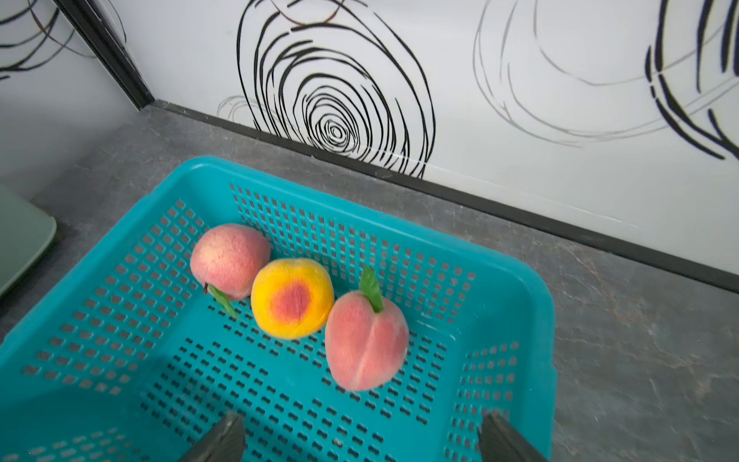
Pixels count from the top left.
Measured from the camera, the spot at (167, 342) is 291 mm away.
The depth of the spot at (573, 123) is 298 mm.
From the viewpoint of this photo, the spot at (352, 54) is 347 mm away.
